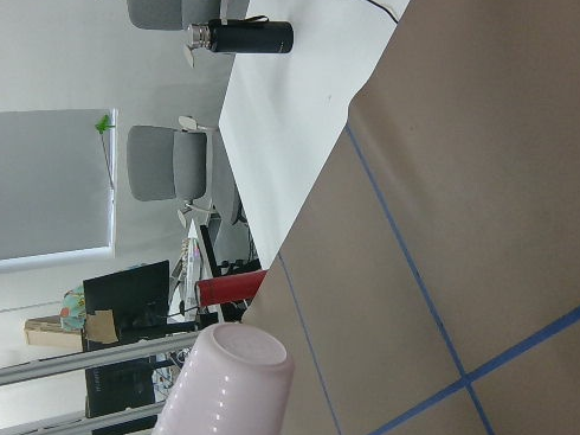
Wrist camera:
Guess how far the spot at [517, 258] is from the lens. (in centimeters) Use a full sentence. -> The distance between the lens and the spot at [517, 258] is 55.0cm.
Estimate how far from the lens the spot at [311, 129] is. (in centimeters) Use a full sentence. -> Looking through the camera, the spot at [311, 129] is about 117.7cm away.
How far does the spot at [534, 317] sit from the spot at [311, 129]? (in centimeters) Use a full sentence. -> The Euclidean distance from the spot at [311, 129] to the spot at [534, 317] measures 72.5cm.
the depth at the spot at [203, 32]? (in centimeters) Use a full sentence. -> The camera is separated from the spot at [203, 32] by 113.9cm.
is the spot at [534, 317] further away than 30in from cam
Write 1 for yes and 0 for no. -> 0
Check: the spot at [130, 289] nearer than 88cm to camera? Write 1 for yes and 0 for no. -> 0
